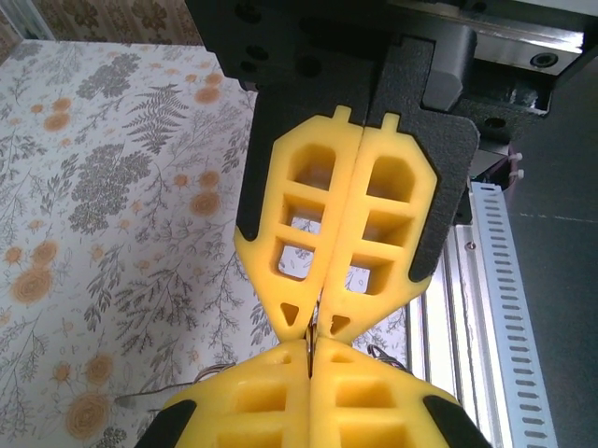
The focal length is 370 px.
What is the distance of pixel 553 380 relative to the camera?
1.167 feet

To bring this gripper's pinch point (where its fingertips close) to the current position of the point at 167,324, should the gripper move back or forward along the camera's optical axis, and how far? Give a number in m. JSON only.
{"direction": "forward", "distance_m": 0.302}

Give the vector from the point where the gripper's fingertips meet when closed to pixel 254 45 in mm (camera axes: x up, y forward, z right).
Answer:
(84, 7, -15)

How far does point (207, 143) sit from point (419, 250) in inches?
19.45

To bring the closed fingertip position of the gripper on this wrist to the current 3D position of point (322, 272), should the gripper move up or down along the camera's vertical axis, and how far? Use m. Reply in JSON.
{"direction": "up", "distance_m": 0.022}

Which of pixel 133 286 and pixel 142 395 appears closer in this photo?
pixel 142 395

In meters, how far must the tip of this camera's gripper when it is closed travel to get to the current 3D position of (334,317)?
0.012

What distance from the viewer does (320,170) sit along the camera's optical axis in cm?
9.8

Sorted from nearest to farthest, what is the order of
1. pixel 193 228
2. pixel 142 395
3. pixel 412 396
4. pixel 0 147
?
pixel 412 396 → pixel 142 395 → pixel 193 228 → pixel 0 147

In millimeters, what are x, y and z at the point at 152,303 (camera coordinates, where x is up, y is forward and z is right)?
(-89, 408, -168)

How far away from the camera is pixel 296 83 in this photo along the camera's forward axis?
86mm

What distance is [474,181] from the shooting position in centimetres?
49.0

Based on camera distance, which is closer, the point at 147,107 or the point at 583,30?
the point at 583,30

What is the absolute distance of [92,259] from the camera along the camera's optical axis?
440 mm

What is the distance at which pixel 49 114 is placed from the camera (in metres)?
0.580

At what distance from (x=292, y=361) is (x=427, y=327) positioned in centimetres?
34.6

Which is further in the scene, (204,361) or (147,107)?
(147,107)

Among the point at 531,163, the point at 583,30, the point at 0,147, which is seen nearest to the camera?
the point at 583,30

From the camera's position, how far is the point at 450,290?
16.04 inches

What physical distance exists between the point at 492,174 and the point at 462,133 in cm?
47.0

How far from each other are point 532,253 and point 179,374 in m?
0.419

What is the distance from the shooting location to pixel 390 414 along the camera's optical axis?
60 mm

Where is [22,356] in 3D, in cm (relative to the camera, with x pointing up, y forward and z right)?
(-13.9, 38.1, -29.6)

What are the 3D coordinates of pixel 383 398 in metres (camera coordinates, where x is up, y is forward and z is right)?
(-0.034, 0.071, 0.016)

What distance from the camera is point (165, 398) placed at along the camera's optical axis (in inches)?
14.04

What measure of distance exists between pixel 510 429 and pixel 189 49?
72.6 cm

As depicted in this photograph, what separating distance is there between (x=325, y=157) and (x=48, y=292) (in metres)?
0.454
